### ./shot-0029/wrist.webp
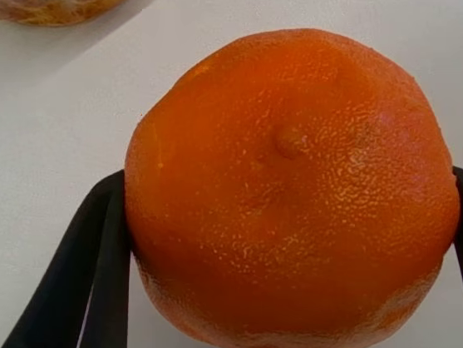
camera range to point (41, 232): 0.169 m
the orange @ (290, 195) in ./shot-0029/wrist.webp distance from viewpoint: 0.088 m
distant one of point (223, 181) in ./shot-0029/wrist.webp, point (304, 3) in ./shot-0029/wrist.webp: point (304, 3) in ./shot-0029/wrist.webp
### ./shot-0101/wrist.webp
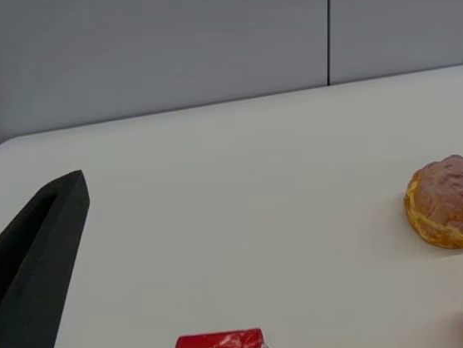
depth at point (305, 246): 0.457 m
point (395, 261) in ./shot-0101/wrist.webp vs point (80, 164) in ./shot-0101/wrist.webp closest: point (395, 261) in ./shot-0101/wrist.webp
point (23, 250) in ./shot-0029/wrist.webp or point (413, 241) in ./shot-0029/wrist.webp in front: point (413, 241) in ./shot-0029/wrist.webp
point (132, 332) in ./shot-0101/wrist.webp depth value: 0.417 m
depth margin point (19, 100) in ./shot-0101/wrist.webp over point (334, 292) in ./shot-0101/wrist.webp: 0.189 m
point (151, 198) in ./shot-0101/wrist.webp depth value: 0.528 m
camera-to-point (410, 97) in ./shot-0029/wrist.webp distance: 0.099 m
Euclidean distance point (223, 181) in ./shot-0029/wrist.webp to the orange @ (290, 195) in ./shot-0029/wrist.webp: 0.012 m
